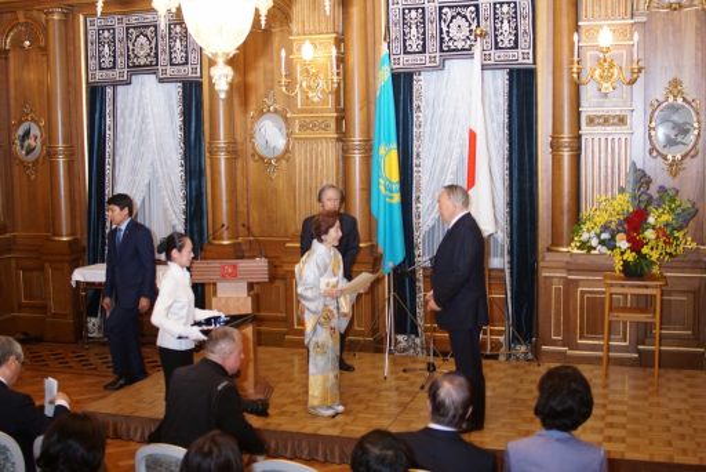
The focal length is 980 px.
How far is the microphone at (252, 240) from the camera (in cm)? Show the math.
Edge pixels: (244, 222), (258, 258)
Real size parallel to the image plane ≈ 38.5 cm
Apparent size = √((258 - 244)² + (258 - 222)²) = 39 px
Distance = focal length · real size / apparent size = 980 · 38.5 / 39 = 967.4 cm
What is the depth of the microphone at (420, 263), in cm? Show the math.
Edge pixels: (403, 271), (433, 258)
Real size parallel to the image plane ≈ 30.3 cm
Apparent size = √((433 - 403)² + (271 - 258)²) = 33 px
Distance = focal length · real size / apparent size = 980 · 30.3 / 33 = 899.8 cm
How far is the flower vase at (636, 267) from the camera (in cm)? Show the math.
Edge pixels: (621, 268), (652, 268)
Real size parallel to the image plane ≈ 23.3 cm
Apparent size = 652 - 621 = 31 px
Distance = focal length · real size / apparent size = 980 · 23.3 / 31 = 736.6 cm
